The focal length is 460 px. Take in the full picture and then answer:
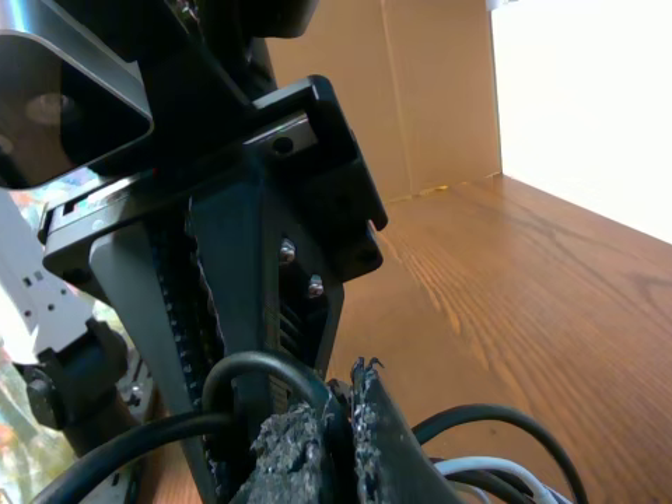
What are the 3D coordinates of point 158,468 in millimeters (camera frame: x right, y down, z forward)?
(-188, 229, 476)

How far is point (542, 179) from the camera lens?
920mm

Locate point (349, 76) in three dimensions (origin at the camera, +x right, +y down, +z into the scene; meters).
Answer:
(0.027, -0.358, 0.923)

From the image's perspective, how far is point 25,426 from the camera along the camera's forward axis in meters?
1.115

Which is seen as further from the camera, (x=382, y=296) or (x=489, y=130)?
(x=489, y=130)

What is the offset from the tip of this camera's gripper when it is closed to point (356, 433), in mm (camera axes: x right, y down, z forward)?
(5, -7, -26)

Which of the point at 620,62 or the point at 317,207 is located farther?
the point at 620,62

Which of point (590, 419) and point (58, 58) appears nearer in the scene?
point (58, 58)

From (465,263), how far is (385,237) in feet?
0.644

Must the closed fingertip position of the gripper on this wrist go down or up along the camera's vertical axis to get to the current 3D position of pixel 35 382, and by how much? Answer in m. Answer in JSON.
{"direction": "down", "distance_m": 0.082}

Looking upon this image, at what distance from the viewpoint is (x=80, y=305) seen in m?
0.433

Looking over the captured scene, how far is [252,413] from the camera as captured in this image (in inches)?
3.98

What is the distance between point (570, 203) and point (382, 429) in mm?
884

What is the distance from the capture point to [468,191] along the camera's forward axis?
1011mm

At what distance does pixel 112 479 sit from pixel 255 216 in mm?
445

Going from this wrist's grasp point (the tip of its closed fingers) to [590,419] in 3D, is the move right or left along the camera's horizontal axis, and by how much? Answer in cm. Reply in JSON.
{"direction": "right", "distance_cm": 23.4}

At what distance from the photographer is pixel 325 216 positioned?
0.149 meters

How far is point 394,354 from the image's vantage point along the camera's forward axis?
0.561 m

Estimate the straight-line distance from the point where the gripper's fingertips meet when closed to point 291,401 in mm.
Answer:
16

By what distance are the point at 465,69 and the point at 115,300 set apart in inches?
38.99

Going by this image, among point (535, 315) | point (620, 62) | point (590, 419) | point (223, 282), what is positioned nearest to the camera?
point (223, 282)

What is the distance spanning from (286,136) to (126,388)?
550mm

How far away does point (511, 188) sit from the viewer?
37.94 inches

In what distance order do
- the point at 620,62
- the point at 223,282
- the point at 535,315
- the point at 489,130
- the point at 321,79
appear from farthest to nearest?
the point at 489,130, the point at 620,62, the point at 535,315, the point at 321,79, the point at 223,282

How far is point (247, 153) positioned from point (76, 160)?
0.042 metres

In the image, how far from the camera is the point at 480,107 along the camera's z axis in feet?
3.263

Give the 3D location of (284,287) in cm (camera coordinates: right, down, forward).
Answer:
(-1.5, 1.0, 13.1)
